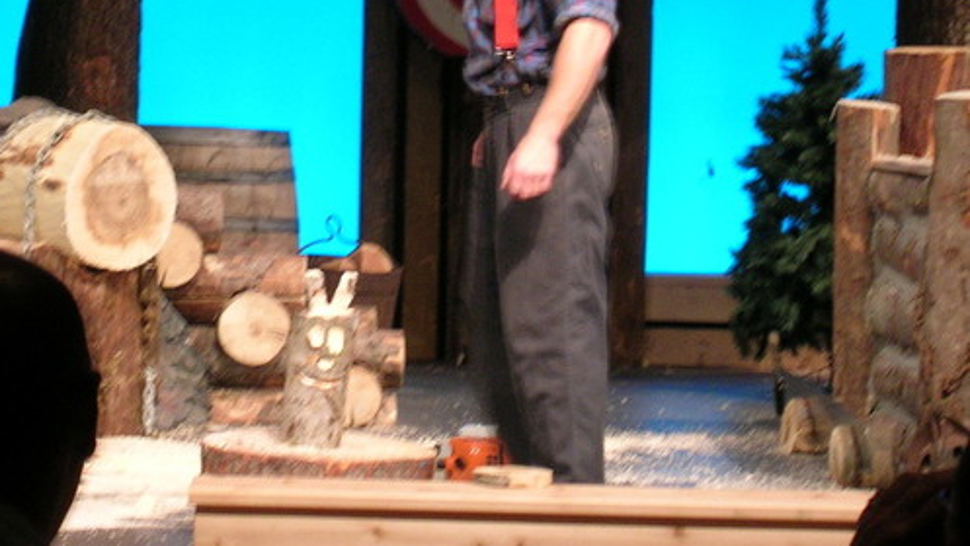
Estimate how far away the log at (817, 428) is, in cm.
1140.0
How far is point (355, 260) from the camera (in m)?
12.04
